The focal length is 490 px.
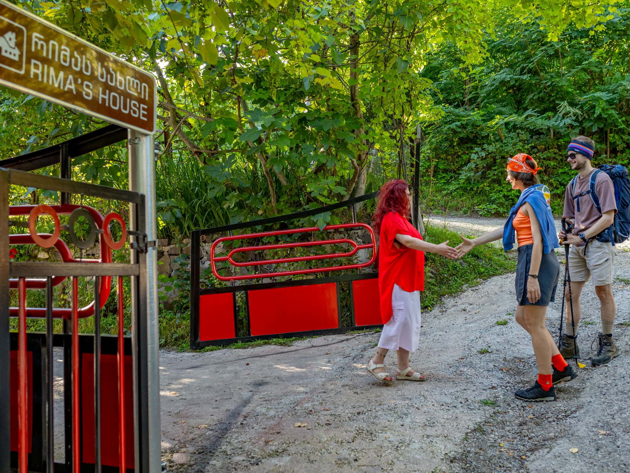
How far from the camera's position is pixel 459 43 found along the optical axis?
6875mm

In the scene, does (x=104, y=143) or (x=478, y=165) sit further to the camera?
(x=478, y=165)

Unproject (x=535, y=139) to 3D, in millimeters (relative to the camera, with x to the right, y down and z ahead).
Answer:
(6443, -2838, 14355)

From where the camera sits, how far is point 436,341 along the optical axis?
18.1 ft

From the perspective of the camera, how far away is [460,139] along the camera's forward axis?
16.2 meters

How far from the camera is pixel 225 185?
7.24 meters

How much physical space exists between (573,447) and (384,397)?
135 centimetres

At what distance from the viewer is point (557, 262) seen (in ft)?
12.2

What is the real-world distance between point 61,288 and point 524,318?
8.16 m

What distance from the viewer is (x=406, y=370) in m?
4.15

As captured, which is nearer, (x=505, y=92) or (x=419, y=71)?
(x=419, y=71)

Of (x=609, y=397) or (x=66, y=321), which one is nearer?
(x=66, y=321)

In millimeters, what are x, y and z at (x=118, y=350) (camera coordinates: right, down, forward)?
(-978, 564, 2443)

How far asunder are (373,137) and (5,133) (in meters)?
5.12

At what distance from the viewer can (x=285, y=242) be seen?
23.9ft

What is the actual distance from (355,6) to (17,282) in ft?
16.1

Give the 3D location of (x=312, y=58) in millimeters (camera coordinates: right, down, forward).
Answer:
(-24, -1483, 4106)

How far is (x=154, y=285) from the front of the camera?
91.3 inches

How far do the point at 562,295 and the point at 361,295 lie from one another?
2703 mm

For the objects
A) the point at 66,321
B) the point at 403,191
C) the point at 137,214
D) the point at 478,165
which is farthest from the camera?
the point at 478,165

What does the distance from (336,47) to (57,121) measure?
369 centimetres

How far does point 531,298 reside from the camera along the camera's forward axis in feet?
11.5

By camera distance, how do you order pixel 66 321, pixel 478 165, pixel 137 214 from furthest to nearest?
pixel 478 165, pixel 66 321, pixel 137 214
